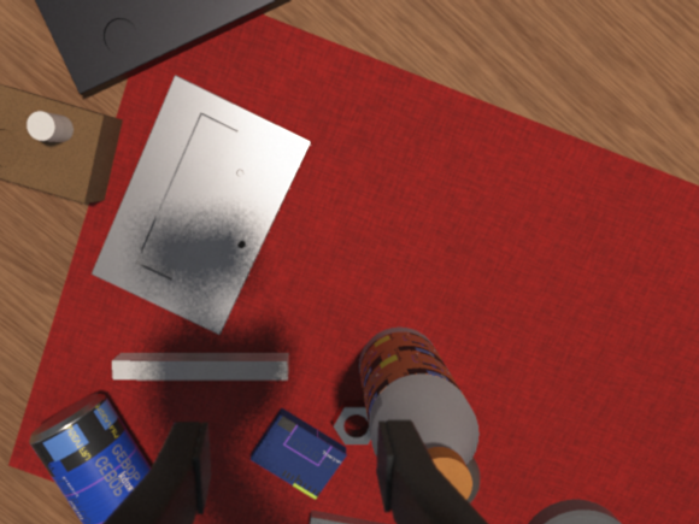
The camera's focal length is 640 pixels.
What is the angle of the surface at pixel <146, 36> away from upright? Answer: About 90°
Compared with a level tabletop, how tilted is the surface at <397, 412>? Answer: About 64°
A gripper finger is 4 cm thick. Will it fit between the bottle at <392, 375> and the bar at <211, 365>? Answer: Yes
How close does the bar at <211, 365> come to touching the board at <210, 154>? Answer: About 2 cm
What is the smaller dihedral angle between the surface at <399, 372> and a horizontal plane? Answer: About 90°
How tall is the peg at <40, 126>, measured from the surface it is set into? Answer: About 3 cm
